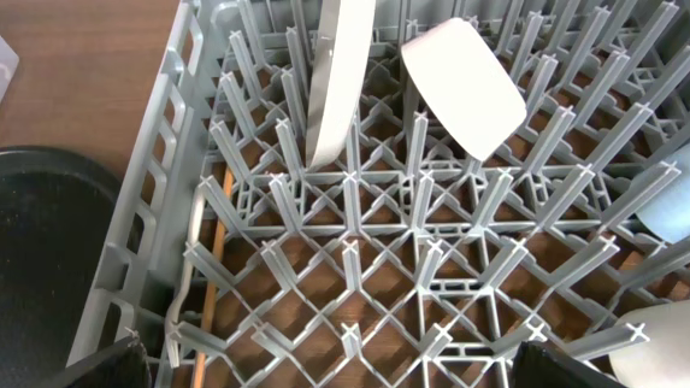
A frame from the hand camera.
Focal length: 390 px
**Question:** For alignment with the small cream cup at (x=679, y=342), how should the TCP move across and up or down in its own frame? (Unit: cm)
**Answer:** To line the gripper up with the small cream cup at (x=679, y=342) in its own frame, it should move 19.3 centimetres to the right and 8.2 centimetres down.

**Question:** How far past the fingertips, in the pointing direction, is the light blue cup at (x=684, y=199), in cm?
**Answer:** About 18.8 centimetres.

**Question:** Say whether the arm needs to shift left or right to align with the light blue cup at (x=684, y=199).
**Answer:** Looks like right.

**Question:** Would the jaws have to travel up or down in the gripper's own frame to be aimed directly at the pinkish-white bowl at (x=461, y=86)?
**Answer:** In the tool frame, pointing straight at the pinkish-white bowl at (x=461, y=86) requires the gripper to move up.

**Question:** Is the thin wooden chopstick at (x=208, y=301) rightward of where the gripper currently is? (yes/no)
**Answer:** No

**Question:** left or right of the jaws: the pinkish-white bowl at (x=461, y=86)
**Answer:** Right.

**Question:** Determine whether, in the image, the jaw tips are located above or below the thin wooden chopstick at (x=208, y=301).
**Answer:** In the image, the jaw tips are below the thin wooden chopstick at (x=208, y=301).

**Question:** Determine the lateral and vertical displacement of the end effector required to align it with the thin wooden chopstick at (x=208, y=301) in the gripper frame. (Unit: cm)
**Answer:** Shift 10.3 centimetres to the left and 12.9 centimetres down.

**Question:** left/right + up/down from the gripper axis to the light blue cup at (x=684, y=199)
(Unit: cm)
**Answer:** To center the light blue cup at (x=684, y=199) on the tool axis, the gripper moves 25.2 centimetres to the right and 3.3 centimetres down.

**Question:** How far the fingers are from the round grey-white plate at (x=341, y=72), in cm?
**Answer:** 18.3 centimetres, roughly.

